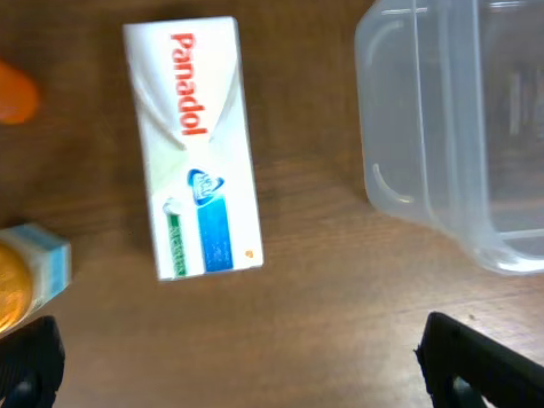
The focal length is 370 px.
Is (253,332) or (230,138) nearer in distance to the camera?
(230,138)

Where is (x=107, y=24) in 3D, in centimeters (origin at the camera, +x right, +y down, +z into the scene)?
(-8.6, -9.3, 18.6)

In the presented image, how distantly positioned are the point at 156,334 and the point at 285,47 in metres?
0.171

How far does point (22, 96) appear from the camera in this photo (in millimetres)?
168

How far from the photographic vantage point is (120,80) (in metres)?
0.189

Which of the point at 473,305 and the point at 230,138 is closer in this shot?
the point at 230,138

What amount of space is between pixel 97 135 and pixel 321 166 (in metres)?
0.121

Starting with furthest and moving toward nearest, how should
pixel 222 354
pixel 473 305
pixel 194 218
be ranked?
1. pixel 473 305
2. pixel 222 354
3. pixel 194 218

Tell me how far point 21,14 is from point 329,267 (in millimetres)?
211

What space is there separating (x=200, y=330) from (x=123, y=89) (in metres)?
0.136

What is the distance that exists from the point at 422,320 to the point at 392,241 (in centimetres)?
5.1

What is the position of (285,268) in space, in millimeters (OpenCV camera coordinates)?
(7, 36, 209)

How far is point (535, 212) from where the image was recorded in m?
0.233

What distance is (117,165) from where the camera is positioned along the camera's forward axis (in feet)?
0.626

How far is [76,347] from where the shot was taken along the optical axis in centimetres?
19.2

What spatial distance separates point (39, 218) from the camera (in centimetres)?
18.5

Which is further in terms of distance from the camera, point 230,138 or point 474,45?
point 474,45

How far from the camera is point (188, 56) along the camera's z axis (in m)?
0.169

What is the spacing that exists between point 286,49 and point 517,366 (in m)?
0.178

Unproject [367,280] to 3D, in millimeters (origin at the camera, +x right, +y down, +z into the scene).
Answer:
(54, 44, 218)

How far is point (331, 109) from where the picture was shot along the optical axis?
209 mm

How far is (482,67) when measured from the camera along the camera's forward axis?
222mm

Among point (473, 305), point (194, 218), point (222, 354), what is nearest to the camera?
point (194, 218)
